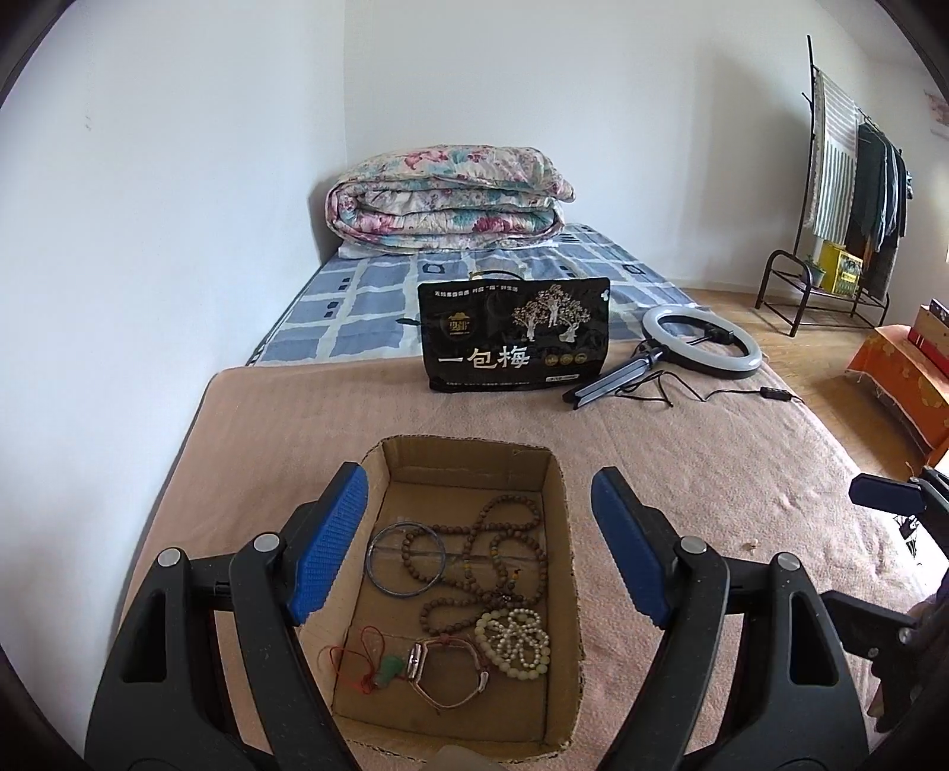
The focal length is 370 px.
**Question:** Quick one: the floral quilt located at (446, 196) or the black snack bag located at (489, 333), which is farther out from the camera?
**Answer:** The floral quilt is farther.

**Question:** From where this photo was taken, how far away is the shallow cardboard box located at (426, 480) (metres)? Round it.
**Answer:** 0.35 m, roughly.

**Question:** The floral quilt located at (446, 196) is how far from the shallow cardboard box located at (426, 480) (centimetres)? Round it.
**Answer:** ~87 cm

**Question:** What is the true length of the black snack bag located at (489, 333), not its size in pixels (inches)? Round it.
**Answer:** Approximately 9 in.

